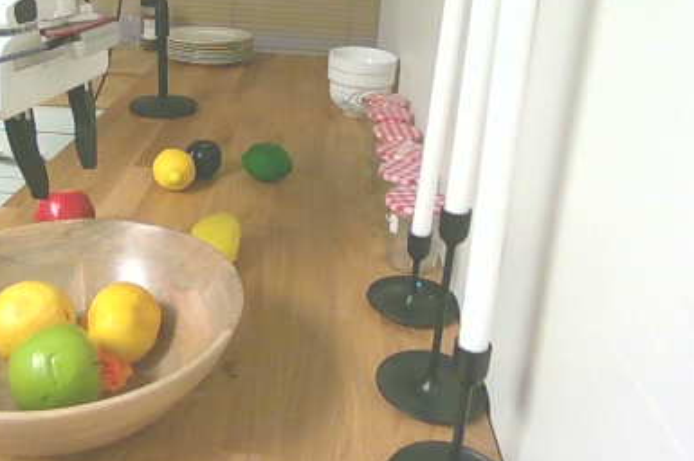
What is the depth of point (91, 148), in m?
0.783
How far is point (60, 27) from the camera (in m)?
0.694
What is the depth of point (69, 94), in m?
0.770
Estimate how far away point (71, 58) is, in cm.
73.4
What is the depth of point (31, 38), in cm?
66.7
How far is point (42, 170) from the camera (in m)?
0.702
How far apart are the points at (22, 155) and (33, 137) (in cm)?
2.3
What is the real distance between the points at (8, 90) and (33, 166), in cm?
9.1
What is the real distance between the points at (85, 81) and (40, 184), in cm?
12.9
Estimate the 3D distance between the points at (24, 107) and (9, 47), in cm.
6.2
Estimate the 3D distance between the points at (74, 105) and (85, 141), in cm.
4.2
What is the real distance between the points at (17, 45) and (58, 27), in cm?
5.3
